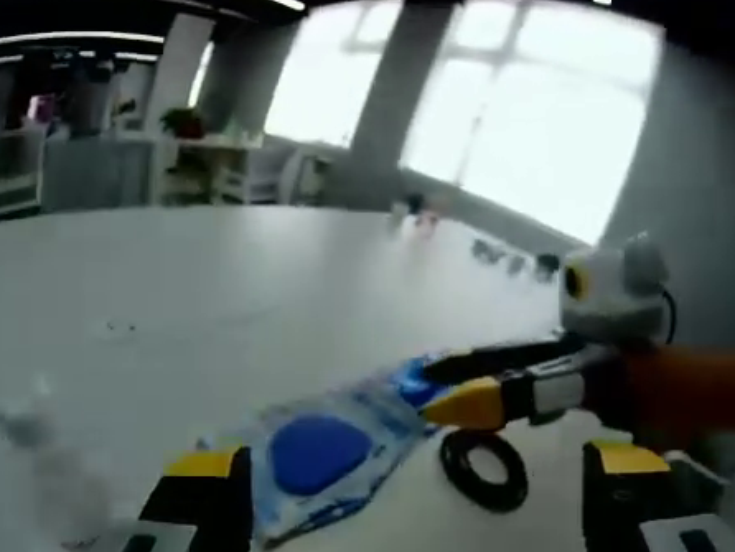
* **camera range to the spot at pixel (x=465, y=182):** 253.2 cm
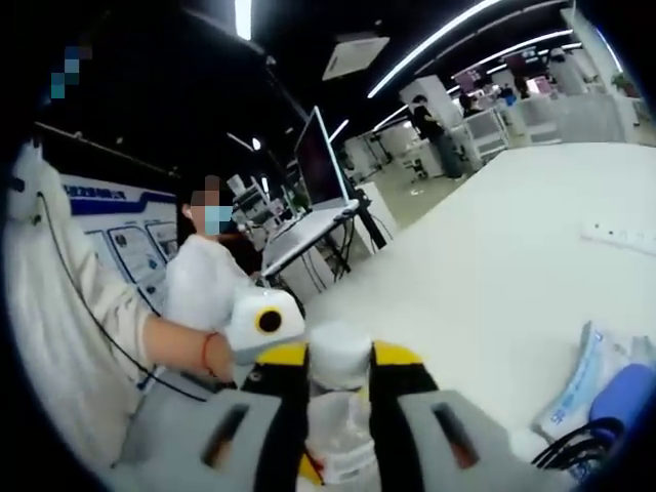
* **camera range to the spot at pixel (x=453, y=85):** 373.1 cm
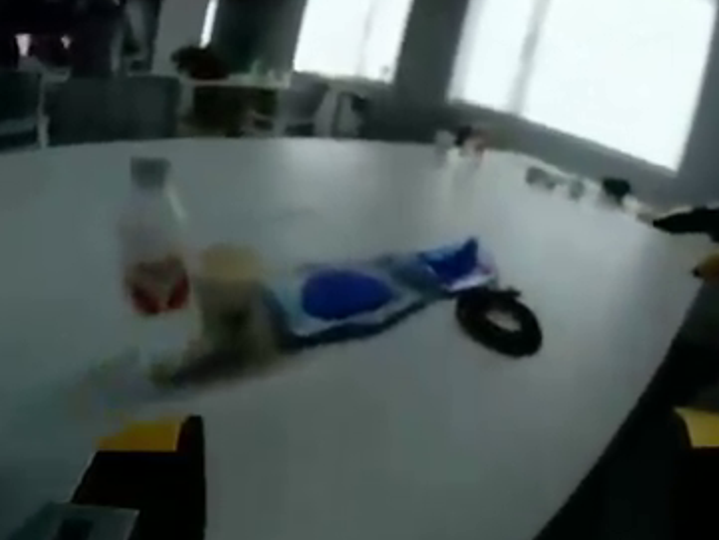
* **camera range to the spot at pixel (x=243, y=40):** 527.3 cm
